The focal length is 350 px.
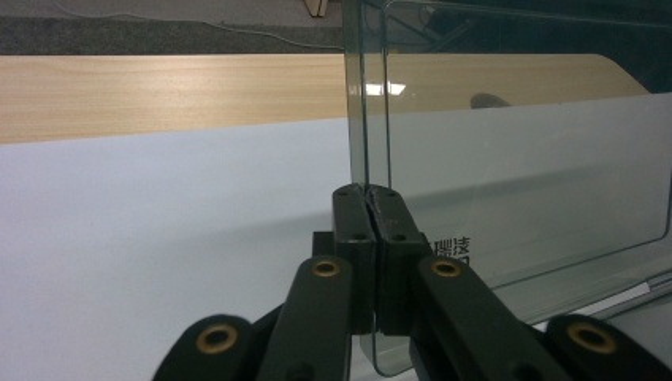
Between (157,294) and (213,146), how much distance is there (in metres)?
0.085

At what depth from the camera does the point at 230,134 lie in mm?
203

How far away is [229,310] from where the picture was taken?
149mm

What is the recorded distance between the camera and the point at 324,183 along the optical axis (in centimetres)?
19.9

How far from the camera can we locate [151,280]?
14.8 cm

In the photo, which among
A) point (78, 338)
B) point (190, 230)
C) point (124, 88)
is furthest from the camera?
point (124, 88)

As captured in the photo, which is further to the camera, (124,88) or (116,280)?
(124,88)

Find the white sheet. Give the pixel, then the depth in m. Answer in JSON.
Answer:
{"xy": [159, 230], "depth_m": 0.161}

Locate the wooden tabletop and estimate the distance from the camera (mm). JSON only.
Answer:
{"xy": [173, 91], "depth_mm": 239}

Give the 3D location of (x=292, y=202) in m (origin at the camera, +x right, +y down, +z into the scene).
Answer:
(-0.024, 0.006, 0.187)

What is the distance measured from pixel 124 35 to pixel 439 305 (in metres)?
1.479

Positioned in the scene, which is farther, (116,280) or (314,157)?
(314,157)

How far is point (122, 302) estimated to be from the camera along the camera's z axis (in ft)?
0.462

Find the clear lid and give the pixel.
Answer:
(523, 183)

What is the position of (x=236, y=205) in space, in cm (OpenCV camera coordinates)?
(-5.1, 0.8, 17.8)

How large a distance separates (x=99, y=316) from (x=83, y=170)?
0.075m

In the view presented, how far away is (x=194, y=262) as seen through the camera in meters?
0.157

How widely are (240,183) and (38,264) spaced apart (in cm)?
9.1

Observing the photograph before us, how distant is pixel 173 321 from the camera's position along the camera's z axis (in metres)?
0.142

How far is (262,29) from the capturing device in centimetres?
140.8
